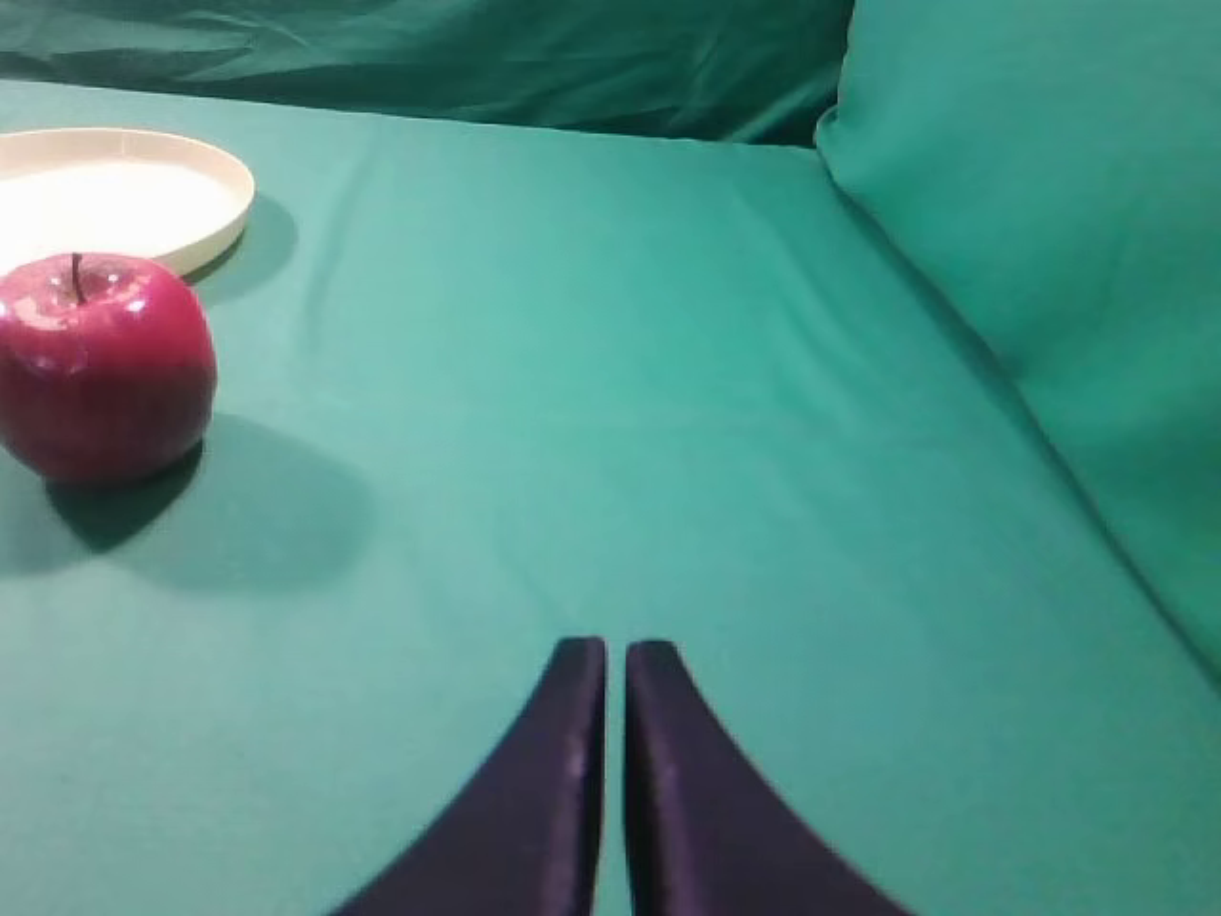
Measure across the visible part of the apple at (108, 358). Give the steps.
Real size: about 7.9 cm
Edge pixels: (108, 254), (108, 483)
Apparent size = 483 - 254 = 229 px
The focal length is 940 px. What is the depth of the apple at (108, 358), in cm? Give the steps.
Distance from the camera = focal length * real size / apparent size = 940 * 7.9 / 229 = 32.4 cm
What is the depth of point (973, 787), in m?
0.268
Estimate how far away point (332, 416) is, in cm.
38.1
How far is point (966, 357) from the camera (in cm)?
45.9
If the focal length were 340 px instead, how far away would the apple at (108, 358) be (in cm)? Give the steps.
Distance from the camera = focal length * real size / apparent size = 340 * 7.9 / 229 = 11.7 cm
